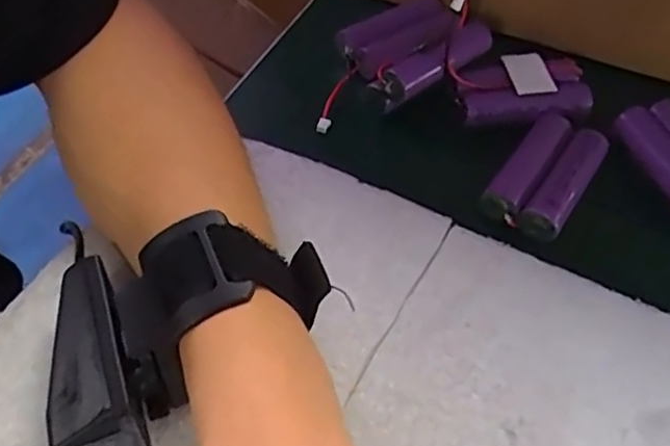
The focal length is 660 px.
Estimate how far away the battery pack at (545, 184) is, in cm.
30.8
